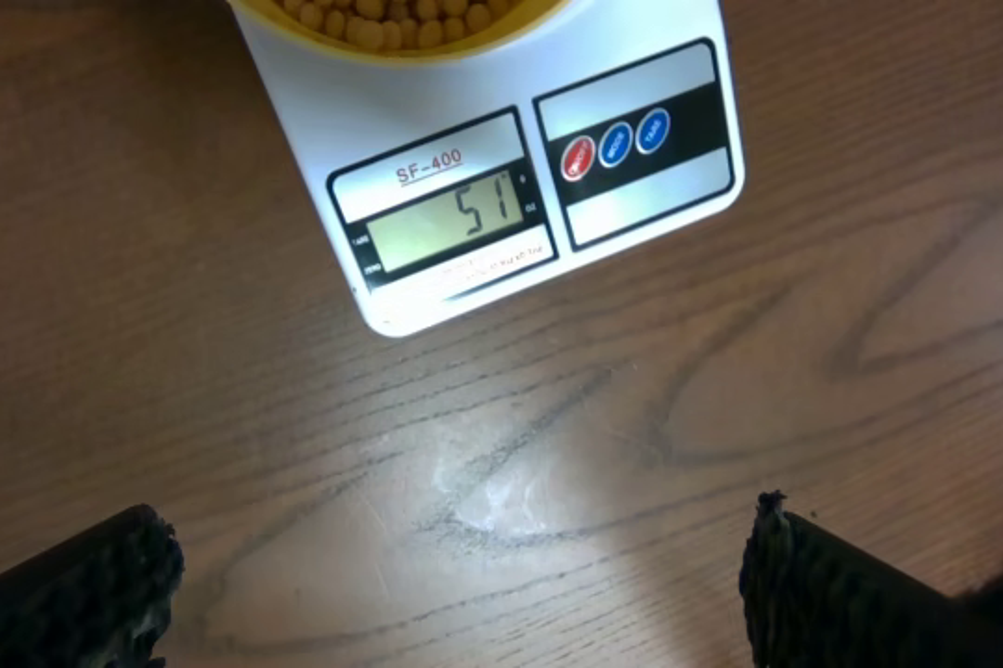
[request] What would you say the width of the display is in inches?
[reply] About 0.7 in.
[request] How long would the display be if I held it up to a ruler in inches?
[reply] About 2.0 in.
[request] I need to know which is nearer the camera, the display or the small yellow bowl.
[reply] The small yellow bowl.
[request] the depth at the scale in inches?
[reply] About 8.0 in.
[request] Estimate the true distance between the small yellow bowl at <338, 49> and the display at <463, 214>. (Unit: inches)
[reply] About 2.8 in.
